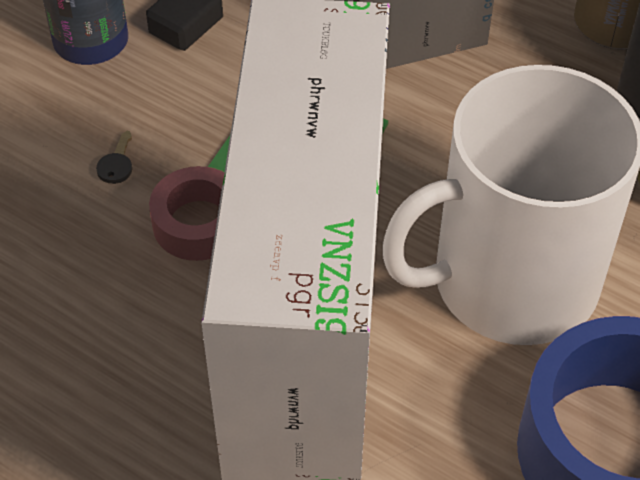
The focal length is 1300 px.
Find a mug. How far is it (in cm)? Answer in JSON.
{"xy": [515, 240], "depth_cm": 60.4}
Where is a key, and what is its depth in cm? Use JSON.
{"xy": [116, 163], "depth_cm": 74.0}
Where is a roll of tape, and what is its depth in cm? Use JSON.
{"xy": [177, 196], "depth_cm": 71.7}
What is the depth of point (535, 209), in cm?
58.3
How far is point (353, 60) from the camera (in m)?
0.519
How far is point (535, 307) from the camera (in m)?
0.643
